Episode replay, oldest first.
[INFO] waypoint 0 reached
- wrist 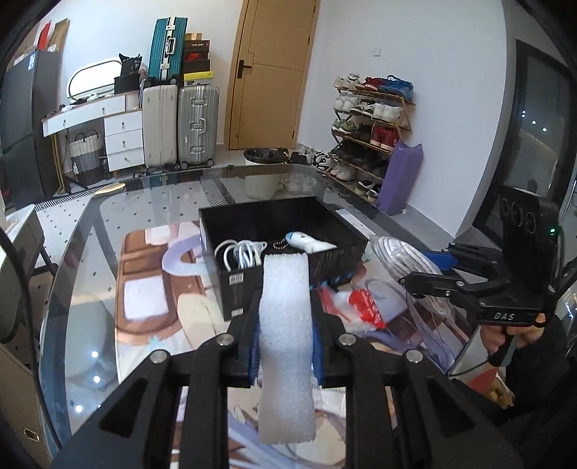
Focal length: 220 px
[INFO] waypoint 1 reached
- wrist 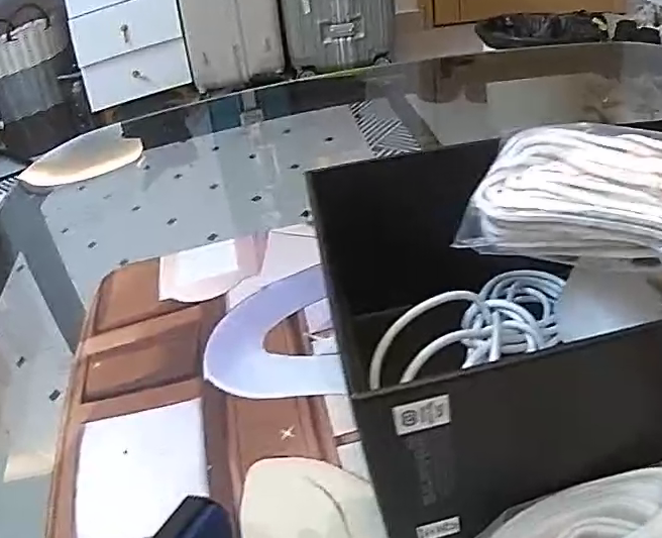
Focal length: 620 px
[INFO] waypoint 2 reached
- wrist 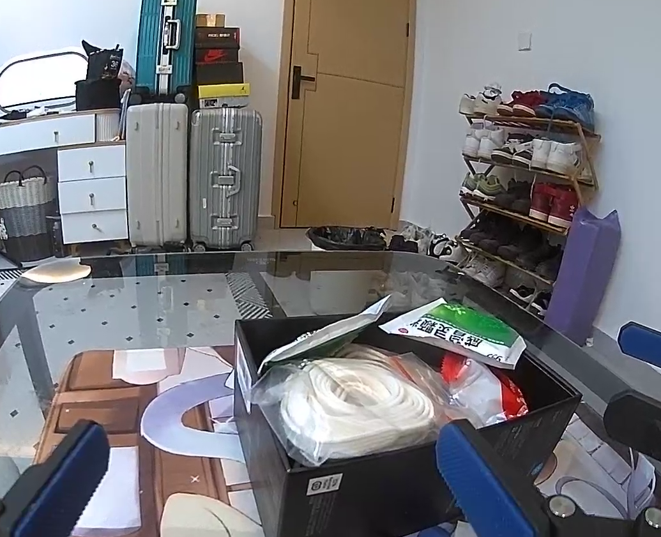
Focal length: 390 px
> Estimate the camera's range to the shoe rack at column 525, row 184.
Approximately 164.2 cm
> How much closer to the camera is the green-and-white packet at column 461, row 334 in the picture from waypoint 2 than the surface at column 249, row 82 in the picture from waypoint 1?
169.4 cm
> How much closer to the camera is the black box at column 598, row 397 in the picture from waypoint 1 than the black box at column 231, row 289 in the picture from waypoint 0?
4.9 cm
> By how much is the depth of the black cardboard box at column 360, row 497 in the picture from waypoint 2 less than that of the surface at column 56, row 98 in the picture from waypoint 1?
172.0 cm
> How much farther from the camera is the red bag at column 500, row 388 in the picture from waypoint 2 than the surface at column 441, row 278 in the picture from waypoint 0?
4.4 cm
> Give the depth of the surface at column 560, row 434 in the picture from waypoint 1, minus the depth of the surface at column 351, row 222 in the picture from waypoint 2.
-259.5 cm
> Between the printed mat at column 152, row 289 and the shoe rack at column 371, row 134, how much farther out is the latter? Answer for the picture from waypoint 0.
Approximately 125.2 cm
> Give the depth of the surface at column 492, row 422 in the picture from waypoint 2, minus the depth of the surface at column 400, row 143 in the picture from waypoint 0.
-108.1 cm
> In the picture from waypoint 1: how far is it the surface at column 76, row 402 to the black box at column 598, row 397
Approximately 22.0 cm
